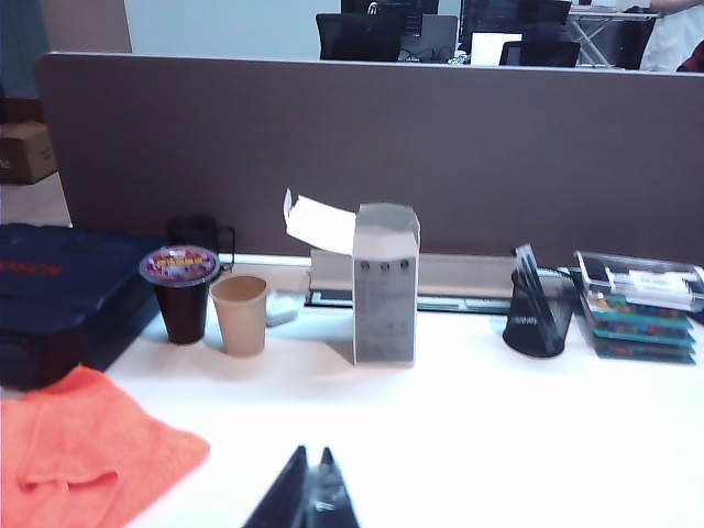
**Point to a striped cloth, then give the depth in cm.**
Not visible.

**Need depth of the orange cloth from the camera. Measure in cm.**
50.1 centimetres.

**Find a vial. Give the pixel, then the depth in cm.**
Not in the image.

